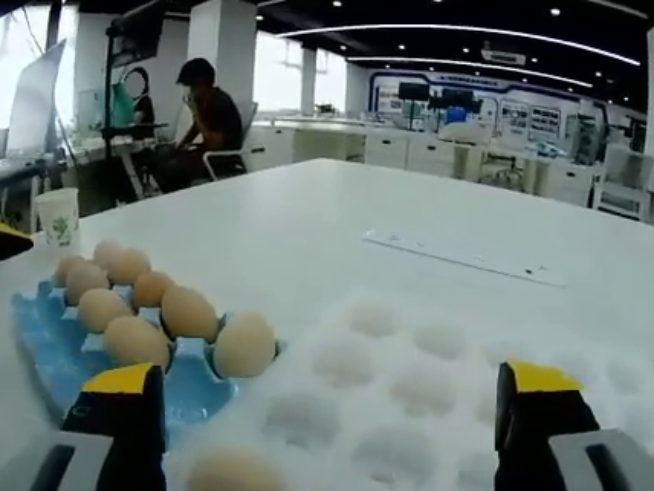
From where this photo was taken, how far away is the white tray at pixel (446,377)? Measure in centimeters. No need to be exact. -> 18
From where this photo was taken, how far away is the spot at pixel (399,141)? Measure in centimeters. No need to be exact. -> 253
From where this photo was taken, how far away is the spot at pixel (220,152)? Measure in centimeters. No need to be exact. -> 190
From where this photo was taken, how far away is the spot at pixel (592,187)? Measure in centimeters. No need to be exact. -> 184
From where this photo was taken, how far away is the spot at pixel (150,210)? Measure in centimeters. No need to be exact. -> 53
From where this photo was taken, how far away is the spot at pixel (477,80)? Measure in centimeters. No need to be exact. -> 526
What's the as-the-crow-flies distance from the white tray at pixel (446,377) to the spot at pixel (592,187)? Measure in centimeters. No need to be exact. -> 263
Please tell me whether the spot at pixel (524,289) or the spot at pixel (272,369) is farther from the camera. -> spot at pixel (524,289)
